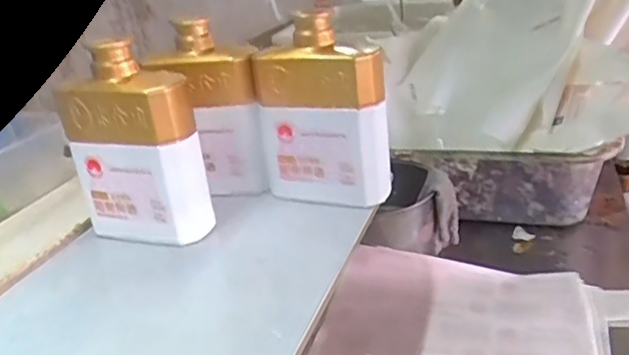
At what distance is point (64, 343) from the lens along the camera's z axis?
0.548 meters

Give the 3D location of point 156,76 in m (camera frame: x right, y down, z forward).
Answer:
(-0.128, -0.082, 0.475)

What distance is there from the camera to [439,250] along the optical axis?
638 millimetres

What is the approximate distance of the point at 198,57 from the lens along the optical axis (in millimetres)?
537

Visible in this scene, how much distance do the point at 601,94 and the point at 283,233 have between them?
378 millimetres

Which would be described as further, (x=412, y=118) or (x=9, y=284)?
(x=412, y=118)

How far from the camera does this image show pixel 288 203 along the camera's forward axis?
556mm

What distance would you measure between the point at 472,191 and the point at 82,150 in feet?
1.396

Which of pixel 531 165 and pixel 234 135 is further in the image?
pixel 531 165

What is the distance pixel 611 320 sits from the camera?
515 millimetres

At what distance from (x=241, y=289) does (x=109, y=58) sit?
10.12 inches

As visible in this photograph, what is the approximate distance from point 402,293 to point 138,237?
0.255 metres

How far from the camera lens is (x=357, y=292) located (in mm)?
577

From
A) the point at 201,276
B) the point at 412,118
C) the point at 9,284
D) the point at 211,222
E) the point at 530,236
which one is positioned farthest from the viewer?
the point at 412,118

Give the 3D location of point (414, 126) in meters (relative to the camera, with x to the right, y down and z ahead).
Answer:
(0.152, -0.077, 0.896)

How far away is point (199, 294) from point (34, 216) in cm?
17.2

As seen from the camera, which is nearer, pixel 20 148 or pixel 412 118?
pixel 20 148

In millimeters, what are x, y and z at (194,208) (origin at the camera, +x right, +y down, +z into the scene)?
(-101, 26, 494)

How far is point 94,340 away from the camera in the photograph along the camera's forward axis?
0.558 meters

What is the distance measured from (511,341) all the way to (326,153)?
22.9 centimetres

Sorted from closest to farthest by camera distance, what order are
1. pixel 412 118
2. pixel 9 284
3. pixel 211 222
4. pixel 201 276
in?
pixel 9 284
pixel 211 222
pixel 201 276
pixel 412 118

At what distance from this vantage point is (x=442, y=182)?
0.622 m

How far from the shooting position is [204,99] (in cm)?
54.2
